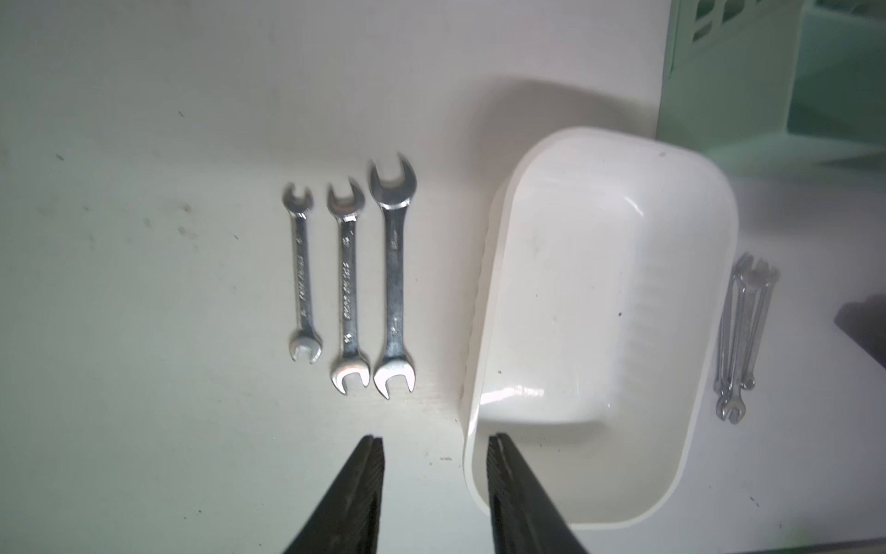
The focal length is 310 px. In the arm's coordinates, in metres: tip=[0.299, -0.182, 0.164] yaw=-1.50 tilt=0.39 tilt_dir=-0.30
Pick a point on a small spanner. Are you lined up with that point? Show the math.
Small spanner: pixel (302, 341)
Where the gripper would land: (410, 319)
Offset right in the picture ≈ -0.082 m
Offset up in the picture ≈ -0.012 m
Picture right, in the arm's axes = (cos(yaw), sin(yaw)) = (cos(-1.50), sin(-1.50)) = (0.071, -0.997)
Picture up, in the arm's axes = (-sin(yaw), cos(yaw)) = (0.997, 0.071)
Move = offset right × picture right + offset up × picture up = -0.082 × (0.071, -0.997) + (-0.012) × (0.997, 0.071) = (-0.018, 0.081) m
Target = tip + move = (0.299, -0.182) + (-0.018, 0.081) = (0.281, -0.101) m
Distance to move = √((-0.018)² + 0.081²) = 0.083 m
Lined up (within 0.02 m)? 0.083 ≥ 0.02, so no
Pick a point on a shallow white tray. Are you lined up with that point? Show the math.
Shallow white tray: pixel (613, 216)
Where the gripper would land: (410, 319)
Offset right in the picture ≈ 0.172 m
Offset up in the picture ≈ 0.077 m
Picture right, in the arm's axes = (cos(yaw), sin(yaw)) = (cos(-1.50), sin(-1.50)) = (0.071, -0.997)
Picture up, in the arm's axes = (-sin(yaw), cos(yaw)) = (0.997, 0.071)
Move = offset right × picture right + offset up × picture up = 0.172 × (0.071, -0.997) + 0.077 × (0.997, 0.071) = (0.089, -0.166) m
Target = tip + move = (0.299, -0.182) + (0.089, -0.166) = (0.388, -0.348) m
Distance to move = √(0.089² + (-0.166)²) = 0.188 m
Lined up (within 0.02 m)? 0.188 ≥ 0.02, so no
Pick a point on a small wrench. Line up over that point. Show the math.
Small wrench: pixel (773, 275)
Where the gripper would land: (410, 319)
Offset right in the picture ≈ 0.341 m
Offset up in the picture ≈ 0.027 m
Picture right, in the arm's axes = (cos(yaw), sin(yaw)) = (cos(-1.50), sin(-1.50)) = (0.071, -0.997)
Picture up, in the arm's axes = (-sin(yaw), cos(yaw)) = (0.997, 0.071)
Move = offset right × picture right + offset up × picture up = 0.341 × (0.071, -0.997) + 0.027 × (0.997, 0.071) = (0.051, -0.338) m
Target = tip + move = (0.299, -0.182) + (0.051, -0.338) = (0.350, -0.520) m
Distance to move = √(0.051² + (-0.338)²) = 0.342 m
Lined up already (within 0.02 m)? 0.342 ≥ 0.02, so no
